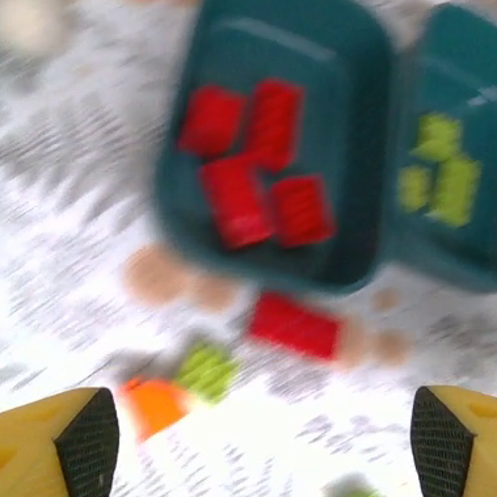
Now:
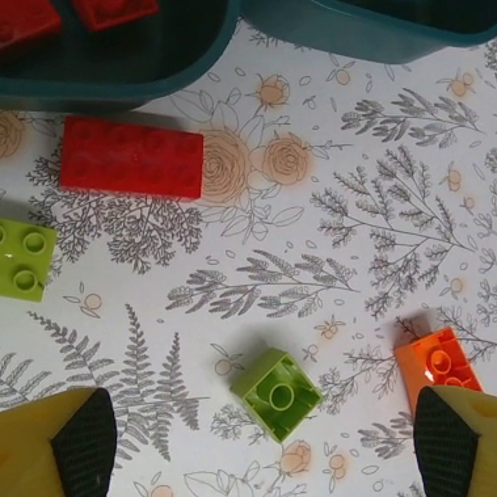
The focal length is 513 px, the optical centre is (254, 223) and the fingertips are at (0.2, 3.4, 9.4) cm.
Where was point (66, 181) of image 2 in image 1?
[249, 333]
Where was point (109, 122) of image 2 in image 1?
[285, 301]
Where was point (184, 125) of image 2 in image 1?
[327, 311]
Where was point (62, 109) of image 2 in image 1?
[259, 286]
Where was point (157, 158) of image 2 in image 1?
[309, 330]
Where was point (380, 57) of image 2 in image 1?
[464, 288]
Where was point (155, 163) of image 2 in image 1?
[307, 333]
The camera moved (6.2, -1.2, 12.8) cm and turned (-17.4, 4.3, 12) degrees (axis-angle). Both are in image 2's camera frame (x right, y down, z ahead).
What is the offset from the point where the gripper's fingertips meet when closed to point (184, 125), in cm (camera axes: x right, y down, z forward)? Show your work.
In image 1: (327, 311)
Lens distortion: small
With the camera's turn undone = (327, 311) rotated by (17.4, -4.3, -12) degrees = (288, 142)
Disparity in x = 288 - 184 = 104 px
Pixels from centre = 288 - 254 = 34 px
Depth = (focal length · move right - pixels from centre · move ahead) / disparity = (513 · 6.2 - 34 · 12.8) / 104 = (3180.6 - 435.2) / 104 = 2745.4 / 104 = 26.4 cm
Right of the camera = (x - centre x) · depth / focal length = (184 - 254) · 26.4 / 513 = -3.6 cm
Down from the camera = (y - centre y) · depth / focal length = (125 - 223) · 26.4 / 513 = -5.0 cm
Offset = (right, down, depth) - fingertips = (-3.6, -5.0, 26.4) - (0.2, 3.4, 9.4) = (-3.8, -8.4, 17.0) cm
Is that point where the fingertips would close? no
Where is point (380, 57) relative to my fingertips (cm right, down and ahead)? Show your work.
In image 1: (464, 288)
Lens distortion: small
With the camera's turn undone = (464, 288) rotated by (17.4, -4.3, -12) degrees = (417, 91)
Disparity in x = 417 - 380 = 37 px
Pixels from centre = 417 - 254 = 163 px
Depth = (focal length · move right - pixels from centre · move ahead) / disparity = (513 · 6.2 - 163 · 12.8) / 37 = (3180.6 - 2086.4) / 37 = 1094.2 / 37 = 29.6 cm
Right of the camera ≈ 7.3 cm
Down from the camera ≈ -9.7 cm
Offset = (right, down, depth) - fingertips = (7.3, -9.7, 29.6) - (0.2, 3.4, 9.4) = (7.1, -13.1, 20.2) cm
Is that point where the fingertips would close? no
